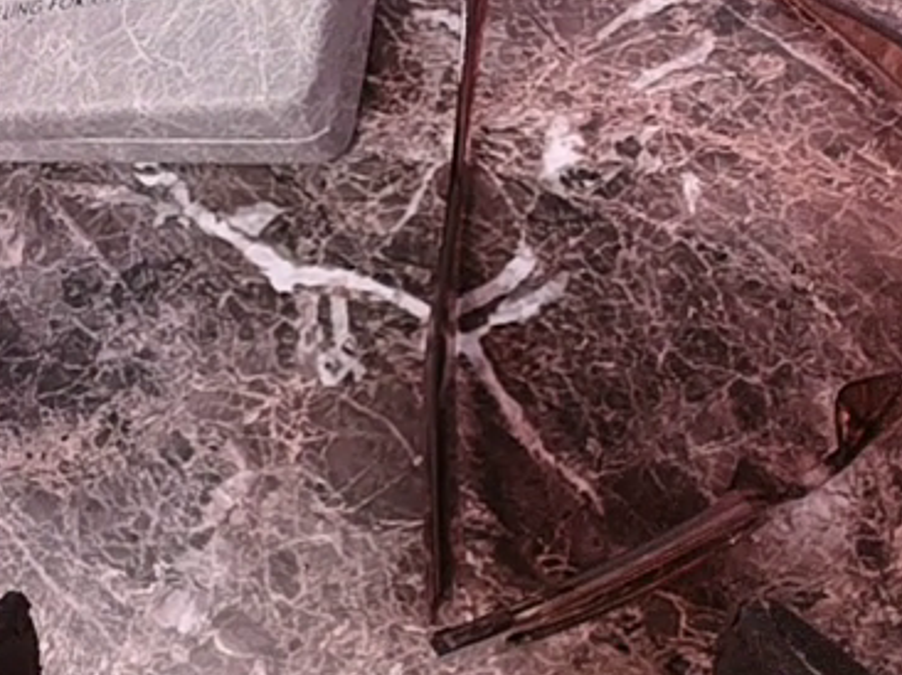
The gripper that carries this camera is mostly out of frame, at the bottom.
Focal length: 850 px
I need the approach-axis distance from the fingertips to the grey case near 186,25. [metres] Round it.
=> Approximately 0.13 metres
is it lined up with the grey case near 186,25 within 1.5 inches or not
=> No
